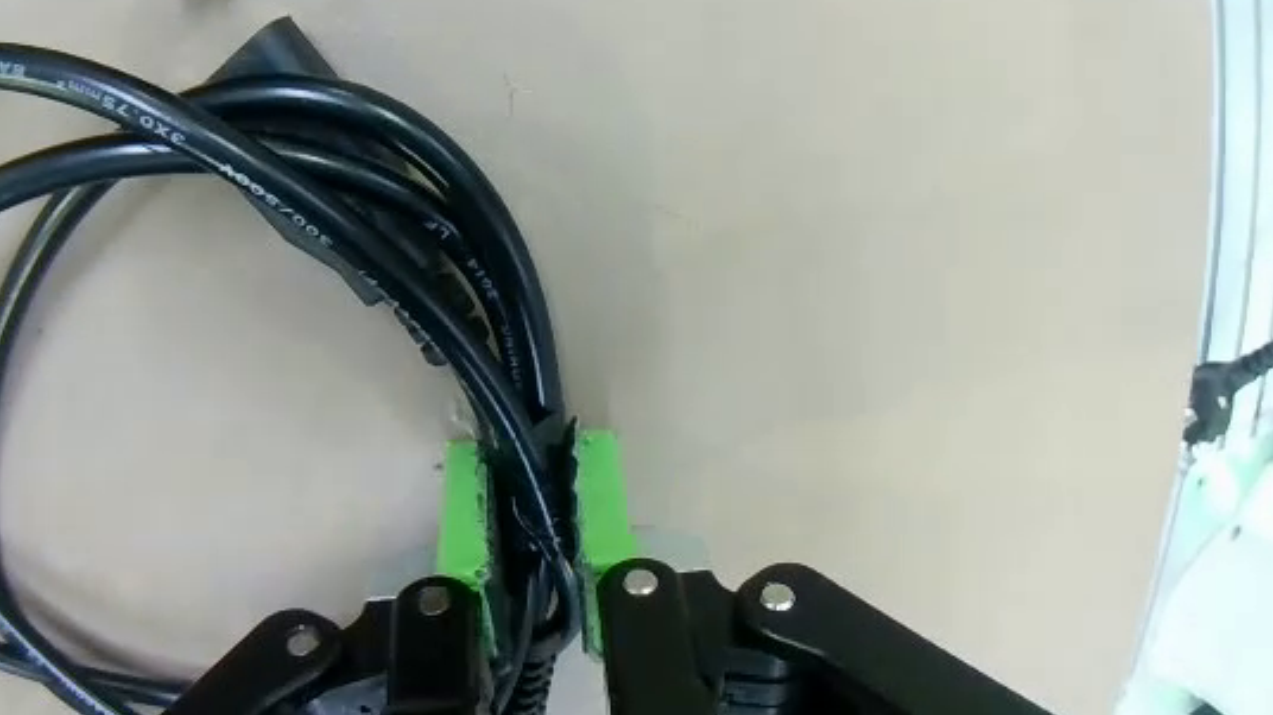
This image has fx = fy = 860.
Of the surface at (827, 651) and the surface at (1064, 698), the surface at (827, 651) is higher.
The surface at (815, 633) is 0.068m above the work surface.
